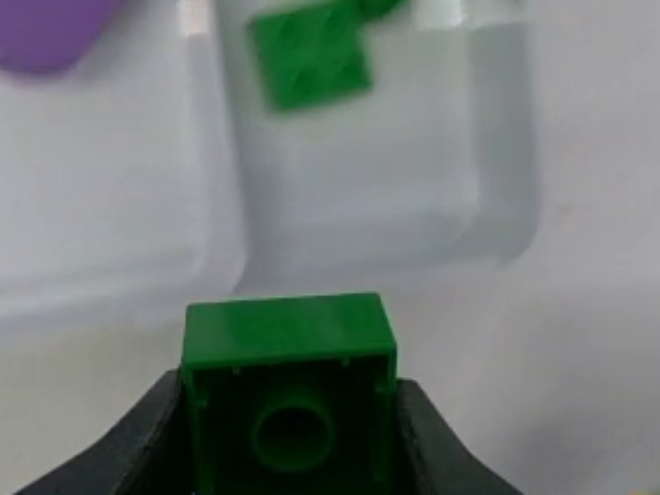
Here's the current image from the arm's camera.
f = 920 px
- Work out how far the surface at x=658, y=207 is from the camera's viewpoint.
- 0.365 m
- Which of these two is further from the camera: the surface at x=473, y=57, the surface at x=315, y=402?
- the surface at x=473, y=57
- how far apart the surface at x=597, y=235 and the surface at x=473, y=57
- 0.088 m
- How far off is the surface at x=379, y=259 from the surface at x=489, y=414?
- 0.078 m
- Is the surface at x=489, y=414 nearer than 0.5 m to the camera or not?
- yes
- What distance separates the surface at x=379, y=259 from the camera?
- 0.326 m
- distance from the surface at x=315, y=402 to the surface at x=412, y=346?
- 0.207 m
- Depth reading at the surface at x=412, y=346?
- 0.336 m
